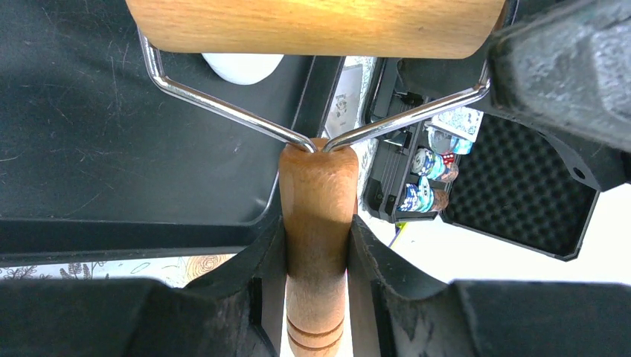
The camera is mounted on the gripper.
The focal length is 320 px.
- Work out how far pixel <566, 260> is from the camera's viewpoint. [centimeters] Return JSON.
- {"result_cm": 48.7}
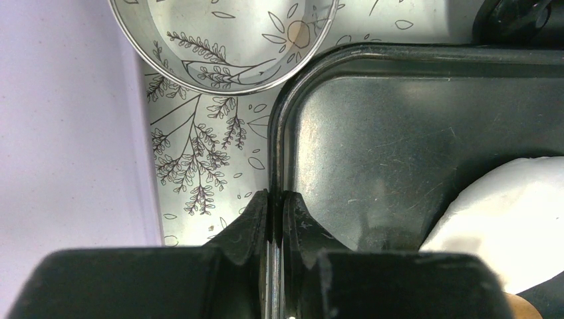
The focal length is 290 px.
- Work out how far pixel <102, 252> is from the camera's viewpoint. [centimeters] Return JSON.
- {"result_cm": 3.3}
